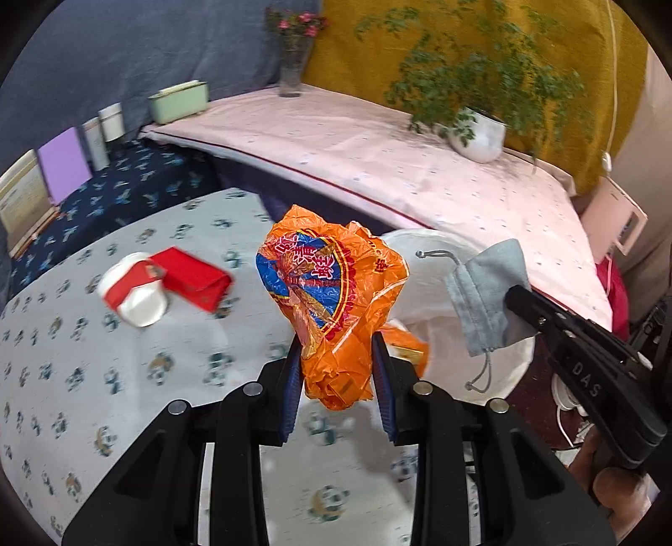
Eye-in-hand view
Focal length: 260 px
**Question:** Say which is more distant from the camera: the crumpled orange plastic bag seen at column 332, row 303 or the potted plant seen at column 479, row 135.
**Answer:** The potted plant.

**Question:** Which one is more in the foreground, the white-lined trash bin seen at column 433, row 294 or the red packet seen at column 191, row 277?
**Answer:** The red packet.

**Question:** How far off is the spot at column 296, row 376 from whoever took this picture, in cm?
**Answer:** About 9.4 cm.

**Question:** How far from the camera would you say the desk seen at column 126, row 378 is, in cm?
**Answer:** About 18.9 cm.

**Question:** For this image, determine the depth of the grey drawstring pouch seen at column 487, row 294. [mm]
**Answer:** About 162 mm.

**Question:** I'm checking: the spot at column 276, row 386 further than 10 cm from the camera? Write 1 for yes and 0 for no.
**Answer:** 0

